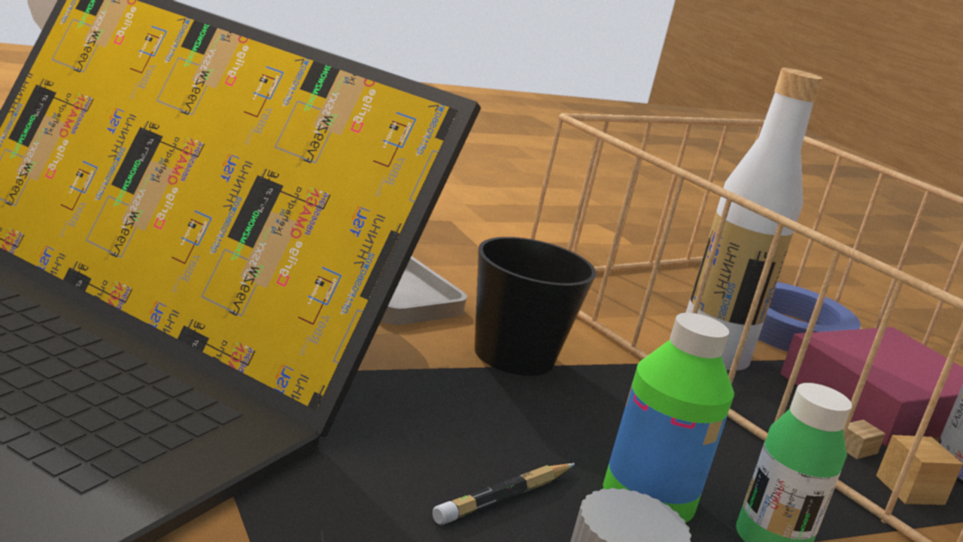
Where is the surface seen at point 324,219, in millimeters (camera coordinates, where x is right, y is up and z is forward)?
(-94, 31, 626)

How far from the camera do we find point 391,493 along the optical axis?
571 mm

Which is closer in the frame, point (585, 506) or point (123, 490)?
point (123, 490)

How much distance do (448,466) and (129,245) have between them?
252mm

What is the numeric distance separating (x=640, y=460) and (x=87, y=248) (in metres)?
0.379

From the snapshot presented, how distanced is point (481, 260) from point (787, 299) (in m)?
0.371

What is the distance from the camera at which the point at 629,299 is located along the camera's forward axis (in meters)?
0.919

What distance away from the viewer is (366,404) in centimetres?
65.5

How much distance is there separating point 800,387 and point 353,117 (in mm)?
306

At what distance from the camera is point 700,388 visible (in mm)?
570

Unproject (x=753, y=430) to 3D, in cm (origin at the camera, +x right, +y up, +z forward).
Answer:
(18.8, -11.0, 72.3)

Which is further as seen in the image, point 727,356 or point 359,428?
point 727,356

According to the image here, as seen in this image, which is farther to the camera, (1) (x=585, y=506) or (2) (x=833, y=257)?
(2) (x=833, y=257)

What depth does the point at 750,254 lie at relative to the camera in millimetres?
785

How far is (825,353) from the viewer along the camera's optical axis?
79.6 cm

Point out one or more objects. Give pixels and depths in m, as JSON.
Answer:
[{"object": "cup", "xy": [527, 306], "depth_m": 0.708}, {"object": "bottle", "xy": [751, 231], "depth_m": 0.780}]

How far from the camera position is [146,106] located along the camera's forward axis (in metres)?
0.696

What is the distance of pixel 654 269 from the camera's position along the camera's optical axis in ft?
2.576
